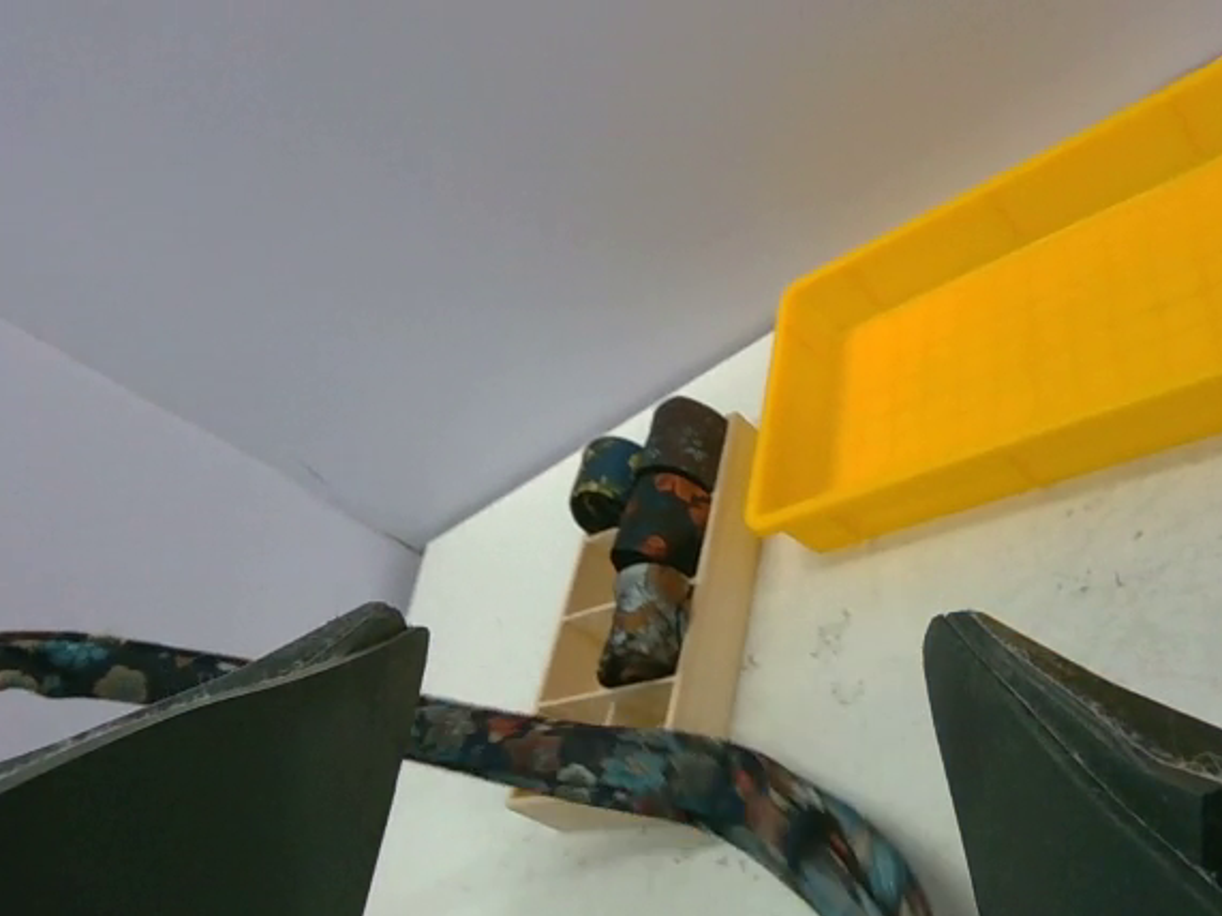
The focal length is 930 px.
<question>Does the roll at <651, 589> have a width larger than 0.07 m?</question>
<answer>No</answer>
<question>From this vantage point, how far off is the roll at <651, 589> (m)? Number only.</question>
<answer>0.633</answer>
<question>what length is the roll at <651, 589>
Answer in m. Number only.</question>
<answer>0.080</answer>
